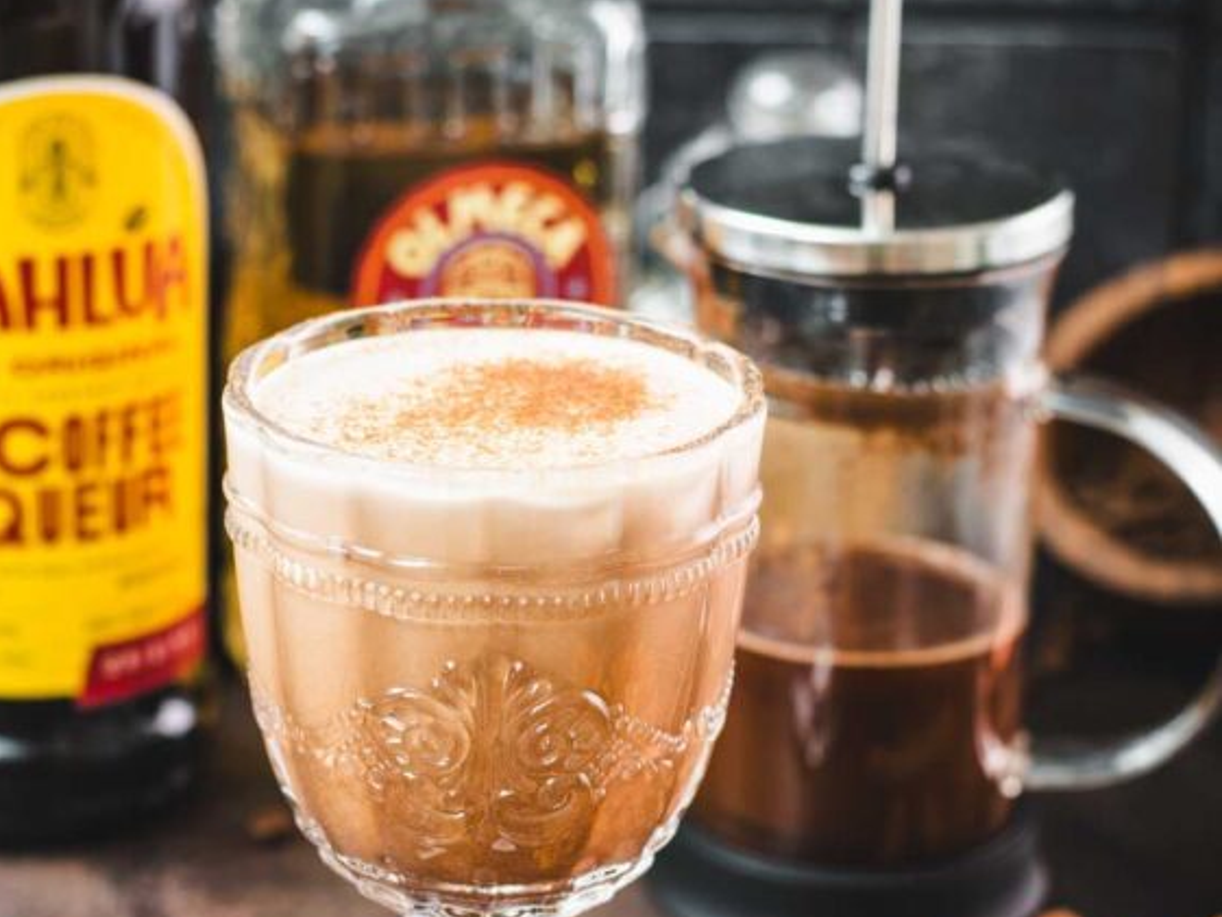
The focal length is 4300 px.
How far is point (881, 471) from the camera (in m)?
0.782
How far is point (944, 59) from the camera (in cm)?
97.3
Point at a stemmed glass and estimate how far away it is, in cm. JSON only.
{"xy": [484, 783], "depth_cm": 66.6}
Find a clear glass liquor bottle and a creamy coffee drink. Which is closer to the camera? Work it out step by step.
Clear glass liquor bottle: pixel (423, 18), depth ~ 84.8 cm
Creamy coffee drink: pixel (491, 595), depth ~ 65.4 cm
Depths: 65.4 < 84.8
Answer: creamy coffee drink
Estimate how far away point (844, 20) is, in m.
0.972
